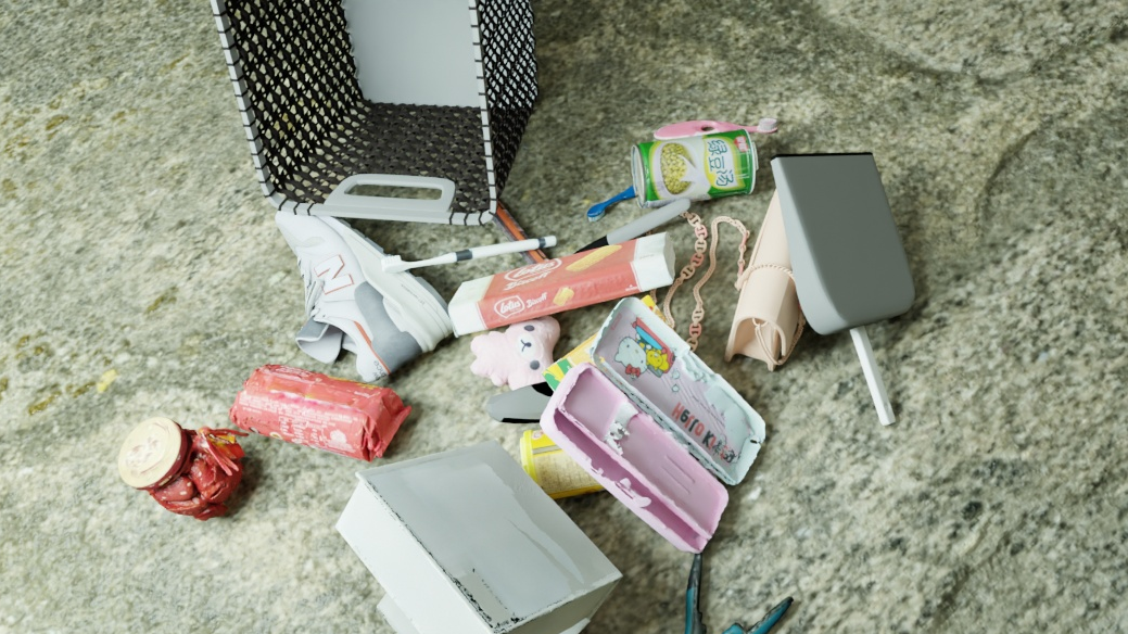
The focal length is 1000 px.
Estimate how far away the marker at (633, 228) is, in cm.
103.3
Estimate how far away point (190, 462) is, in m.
0.905
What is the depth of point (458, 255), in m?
1.010
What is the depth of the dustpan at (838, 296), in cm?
92.8
